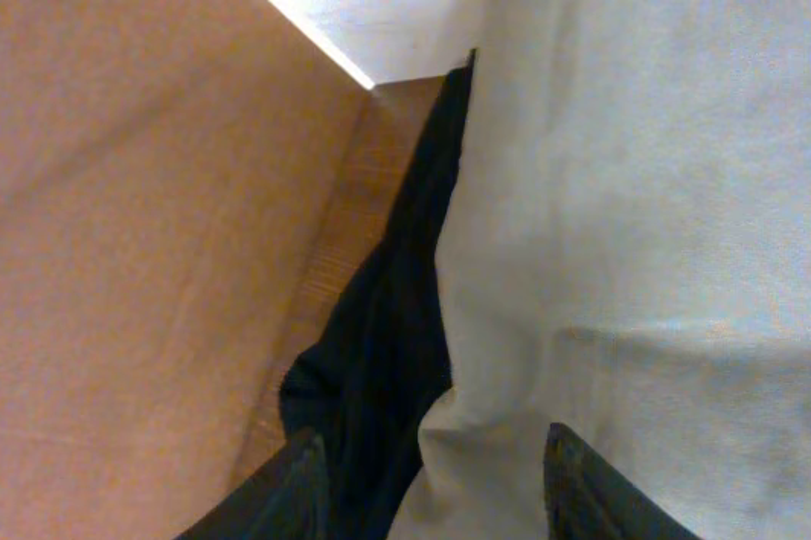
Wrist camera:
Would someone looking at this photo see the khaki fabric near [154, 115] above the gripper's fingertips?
yes

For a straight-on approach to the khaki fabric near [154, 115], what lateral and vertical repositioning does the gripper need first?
14.6 cm to the left, 3.5 cm up

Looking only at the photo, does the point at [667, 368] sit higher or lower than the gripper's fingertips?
higher

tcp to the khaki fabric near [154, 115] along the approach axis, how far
19.2 cm

